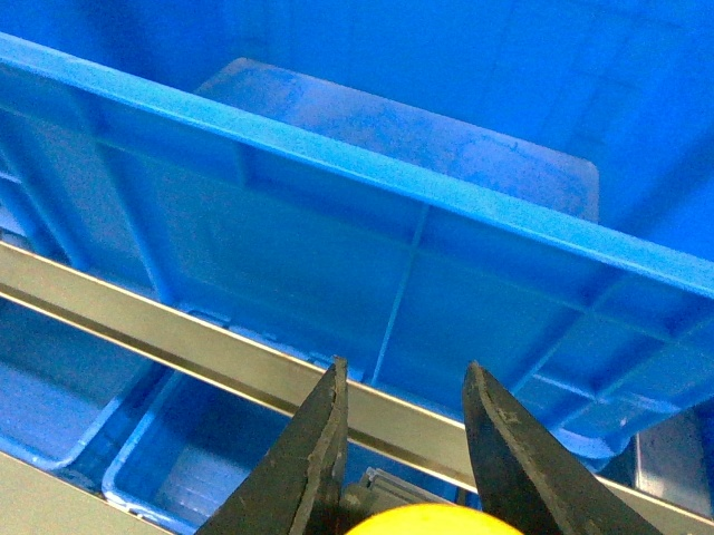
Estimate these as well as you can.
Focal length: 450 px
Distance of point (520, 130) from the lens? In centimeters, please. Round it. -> 44 cm
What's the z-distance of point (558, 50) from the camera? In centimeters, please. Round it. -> 38 cm
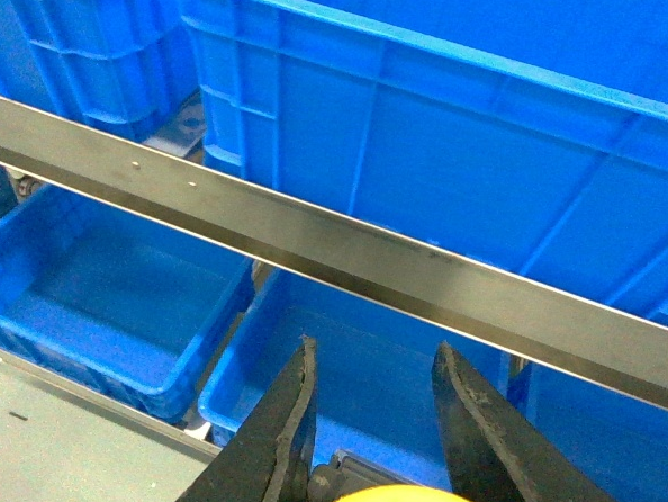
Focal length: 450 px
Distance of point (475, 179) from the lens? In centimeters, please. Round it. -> 30 cm
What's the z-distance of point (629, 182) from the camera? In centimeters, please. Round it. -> 26 cm
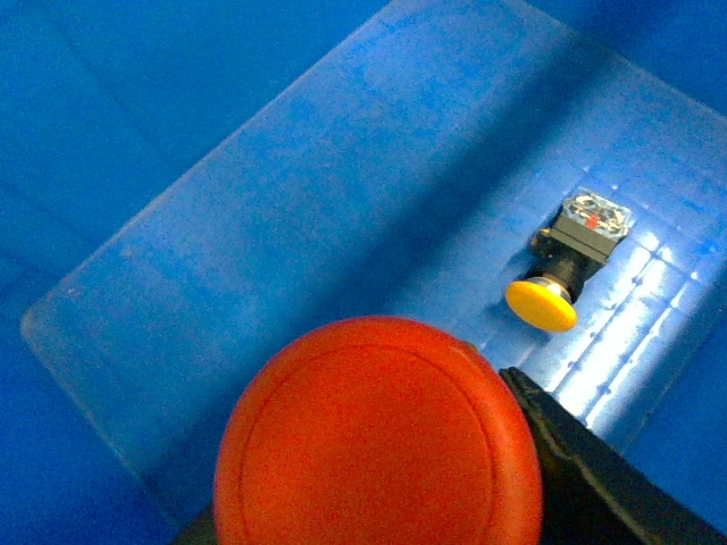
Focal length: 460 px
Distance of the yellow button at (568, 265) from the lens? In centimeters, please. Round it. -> 24 cm
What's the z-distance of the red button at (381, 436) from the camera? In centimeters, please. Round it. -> 6 cm
